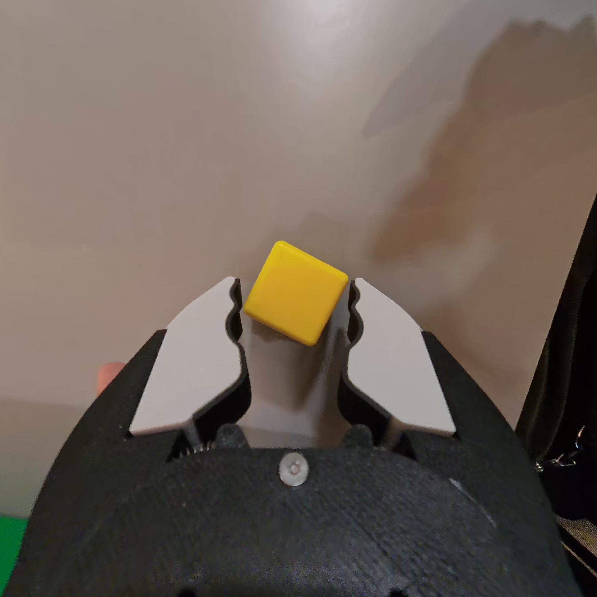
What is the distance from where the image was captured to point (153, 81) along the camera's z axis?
157 millimetres

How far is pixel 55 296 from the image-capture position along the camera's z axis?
0.16 metres

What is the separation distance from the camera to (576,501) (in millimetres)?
244

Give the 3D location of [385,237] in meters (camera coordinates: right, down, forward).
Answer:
(0.057, -0.041, 0.165)

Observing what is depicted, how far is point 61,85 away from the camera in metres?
0.16

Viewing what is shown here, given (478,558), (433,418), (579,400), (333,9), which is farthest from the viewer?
(579,400)

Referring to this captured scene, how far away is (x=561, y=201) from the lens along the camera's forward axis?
6.52 inches

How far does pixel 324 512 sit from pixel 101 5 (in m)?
0.27

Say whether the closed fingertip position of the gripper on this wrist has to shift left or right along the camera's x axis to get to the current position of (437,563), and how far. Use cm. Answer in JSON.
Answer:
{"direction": "right", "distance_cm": 2.3}

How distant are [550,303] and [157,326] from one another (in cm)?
26.3

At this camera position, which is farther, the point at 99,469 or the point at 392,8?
the point at 392,8

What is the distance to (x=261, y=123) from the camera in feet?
0.52

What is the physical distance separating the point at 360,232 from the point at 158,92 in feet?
0.51

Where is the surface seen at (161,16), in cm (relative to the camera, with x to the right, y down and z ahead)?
(-8.5, -17.4, 15.5)

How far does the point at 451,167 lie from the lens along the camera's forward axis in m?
0.16

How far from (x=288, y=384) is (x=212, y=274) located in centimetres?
8.8

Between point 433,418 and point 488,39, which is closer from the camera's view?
point 433,418

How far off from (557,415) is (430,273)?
0.674 ft

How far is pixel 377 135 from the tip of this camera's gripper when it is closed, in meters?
0.11

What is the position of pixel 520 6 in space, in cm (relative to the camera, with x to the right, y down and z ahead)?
(14.0, -18.4, 15.8)

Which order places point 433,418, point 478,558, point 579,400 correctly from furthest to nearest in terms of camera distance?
point 579,400 > point 433,418 > point 478,558

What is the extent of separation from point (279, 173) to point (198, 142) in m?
0.05

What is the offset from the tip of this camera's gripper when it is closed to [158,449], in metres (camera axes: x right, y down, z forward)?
(-0.030, 0.044, -0.087)

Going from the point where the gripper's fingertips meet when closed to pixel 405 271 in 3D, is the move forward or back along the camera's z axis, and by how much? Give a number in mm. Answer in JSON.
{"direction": "forward", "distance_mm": 23}

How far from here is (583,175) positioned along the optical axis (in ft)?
0.54

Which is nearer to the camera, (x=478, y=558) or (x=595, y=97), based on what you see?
(x=478, y=558)

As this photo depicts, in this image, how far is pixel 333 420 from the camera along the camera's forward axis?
170 mm
